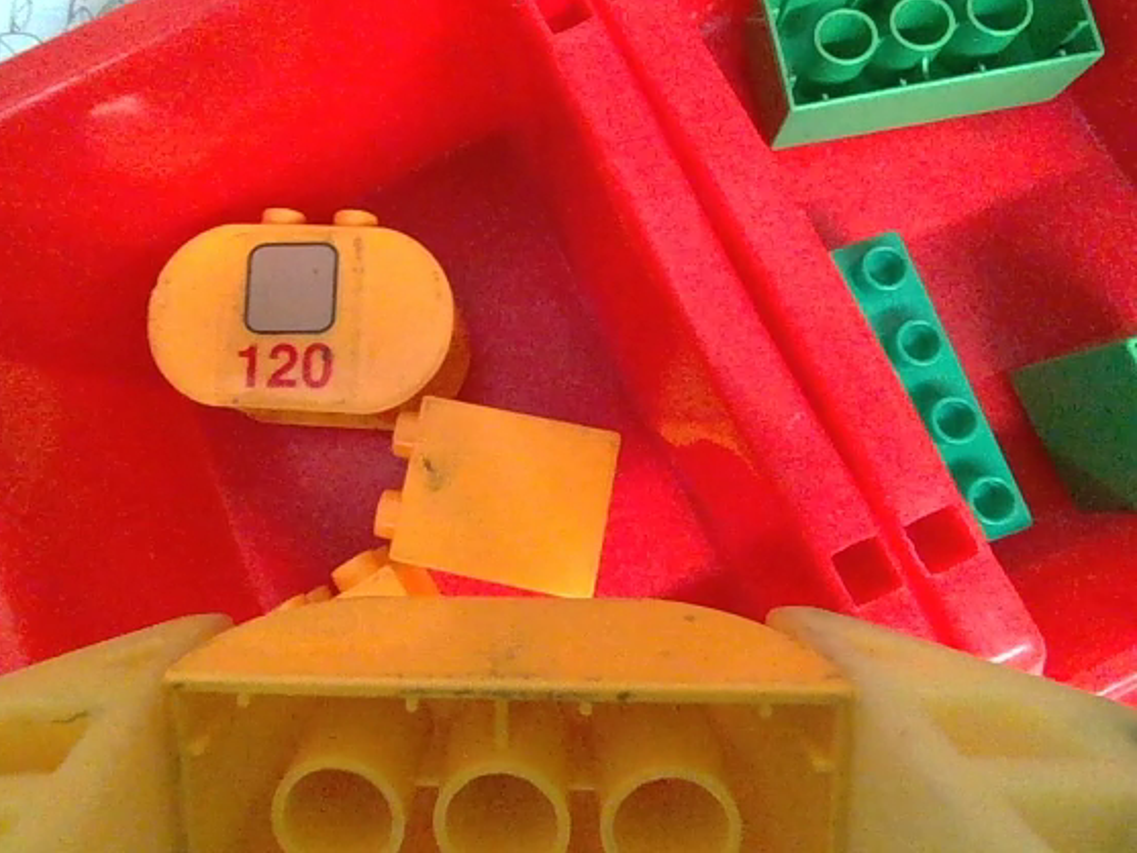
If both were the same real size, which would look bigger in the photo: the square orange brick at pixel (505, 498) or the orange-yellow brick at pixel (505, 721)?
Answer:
the orange-yellow brick
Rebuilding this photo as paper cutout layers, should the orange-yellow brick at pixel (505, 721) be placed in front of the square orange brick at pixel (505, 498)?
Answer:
yes
